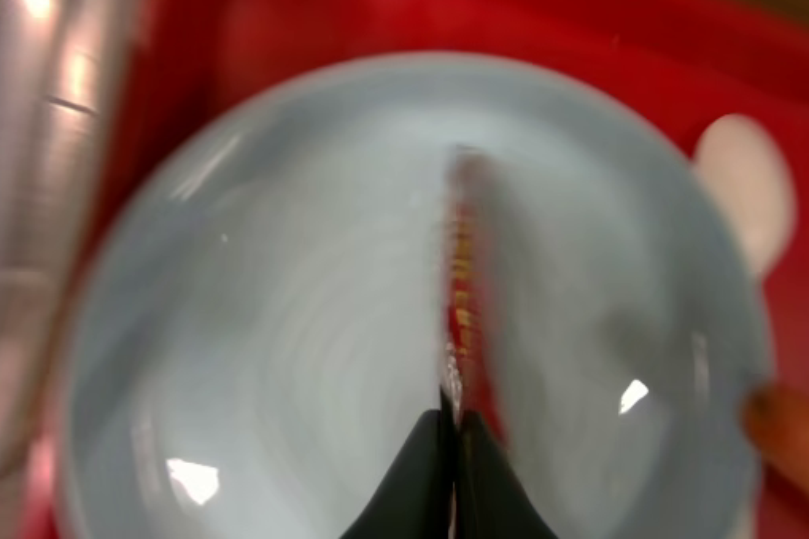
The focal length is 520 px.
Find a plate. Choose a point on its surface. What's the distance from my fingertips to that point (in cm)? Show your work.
Where the fingertips would meet: pixel (451, 437), depth ~ 9.5 cm
Plate: pixel (253, 372), depth ~ 14.0 cm
Forward = object depth - fingertip depth = 14.0 - 9.5 = 4.5 cm
Right of the fingertips ~ -5.4 cm
Down from the fingertips ~ -0.2 cm
Total distance = sqrt(forward**2 + right**2 + down**2) = sqrt(4.5**2 + (-5.4)**2 + (-0.2)**2) = 7.0 cm
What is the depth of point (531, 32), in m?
0.143
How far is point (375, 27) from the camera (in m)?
0.137
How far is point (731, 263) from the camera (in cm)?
14.4
